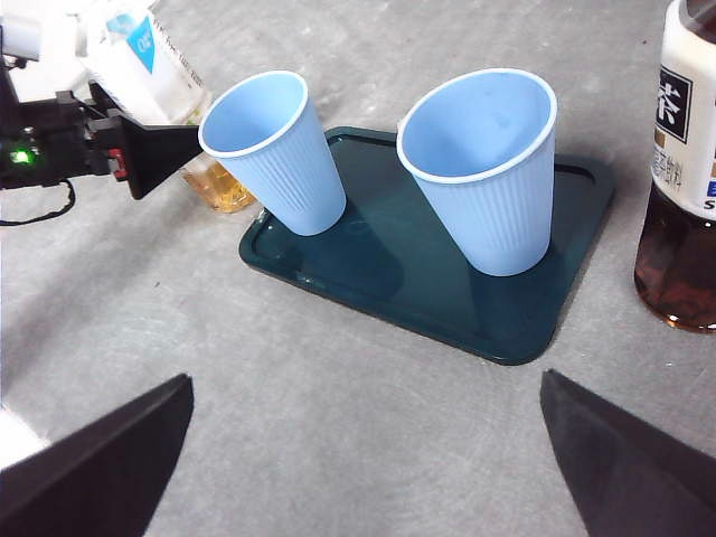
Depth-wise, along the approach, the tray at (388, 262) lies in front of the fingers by 24.2 cm.
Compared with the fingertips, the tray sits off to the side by 1.6 cm right.
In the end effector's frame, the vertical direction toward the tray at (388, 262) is down.
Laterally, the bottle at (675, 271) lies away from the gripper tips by 14.3 cm right.
